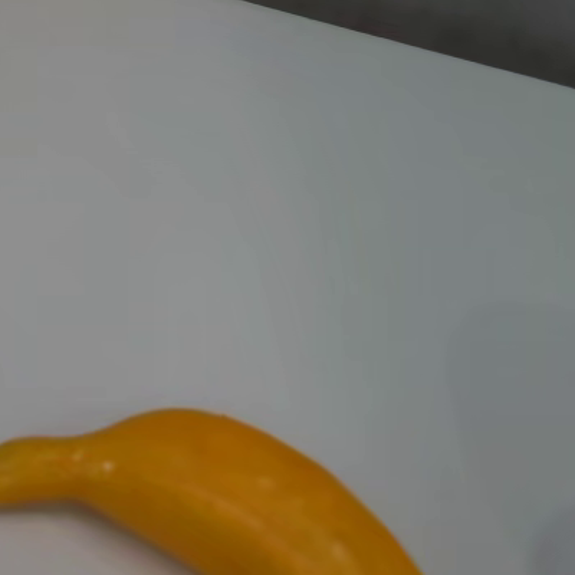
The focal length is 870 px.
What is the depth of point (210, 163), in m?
0.359
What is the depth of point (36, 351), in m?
0.266
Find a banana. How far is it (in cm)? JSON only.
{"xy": [236, 509], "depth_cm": 21.4}
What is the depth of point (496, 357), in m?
0.332
